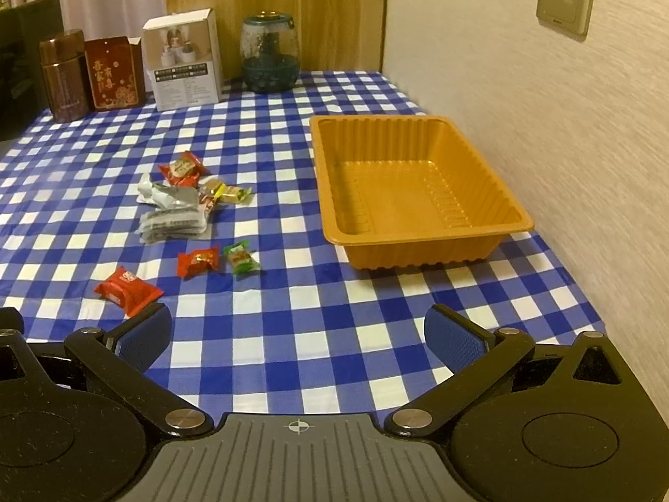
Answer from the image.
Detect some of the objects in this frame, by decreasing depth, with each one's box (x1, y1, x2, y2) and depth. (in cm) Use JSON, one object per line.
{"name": "glass jar", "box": [240, 11, 299, 93], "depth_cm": 72.9}
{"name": "white cardboard box", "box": [142, 9, 224, 111], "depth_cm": 70.1}
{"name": "brown metal canister", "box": [39, 29, 92, 123], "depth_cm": 68.7}
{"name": "red snack packet", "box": [159, 151, 207, 187], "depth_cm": 51.5}
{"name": "orange plastic basket", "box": [310, 115, 533, 269], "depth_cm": 50.0}
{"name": "clear plastic packet", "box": [137, 173, 200, 209], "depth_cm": 47.3}
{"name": "clear plastic packet", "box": [137, 204, 207, 244], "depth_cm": 42.2}
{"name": "green candy packet", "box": [223, 240, 260, 276], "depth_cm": 38.4}
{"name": "red snack packet", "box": [177, 245, 219, 278], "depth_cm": 38.3}
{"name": "red snack packet", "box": [94, 267, 163, 317], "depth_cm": 34.6}

